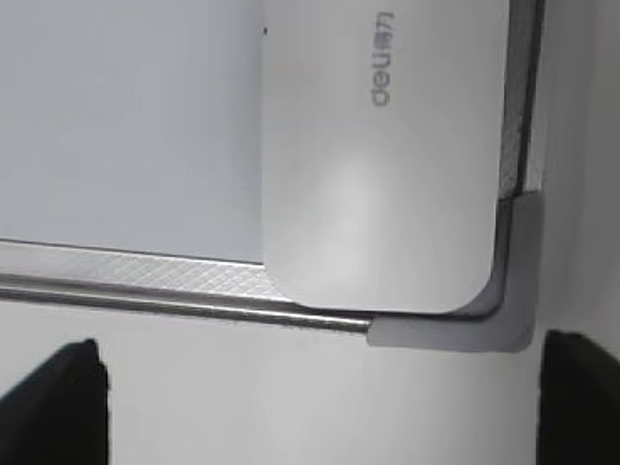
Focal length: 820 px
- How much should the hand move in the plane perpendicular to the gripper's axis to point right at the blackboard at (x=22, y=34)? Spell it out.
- Left: nine centimetres, then up: two centimetres
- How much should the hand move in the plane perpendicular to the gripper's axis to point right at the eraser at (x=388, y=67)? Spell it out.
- Right: two centimetres, then up: two centimetres
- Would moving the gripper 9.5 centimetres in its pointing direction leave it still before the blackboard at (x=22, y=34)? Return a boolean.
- True
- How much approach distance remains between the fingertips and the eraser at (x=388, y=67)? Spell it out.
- Eleven centimetres
